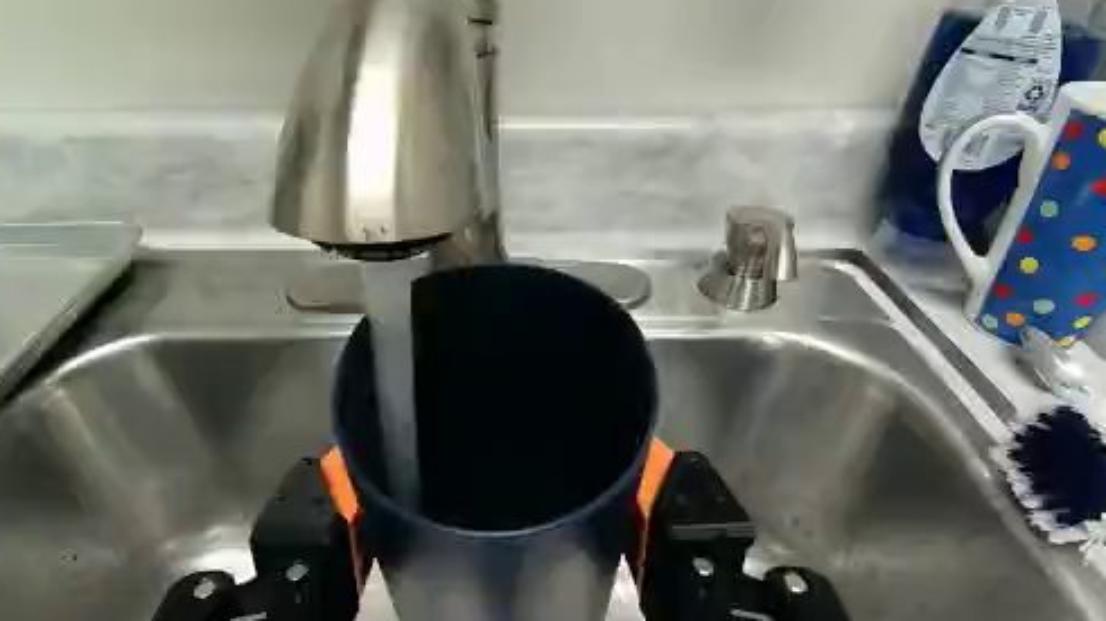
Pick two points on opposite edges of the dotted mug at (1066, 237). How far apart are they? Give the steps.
True span ≈ 15.1 cm
Endpoints: (1066, 86), (1066, 344)
Span in pixels = 344 − 86 = 258 px
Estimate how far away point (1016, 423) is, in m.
0.255
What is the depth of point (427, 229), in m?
0.120
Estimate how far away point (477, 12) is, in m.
0.273
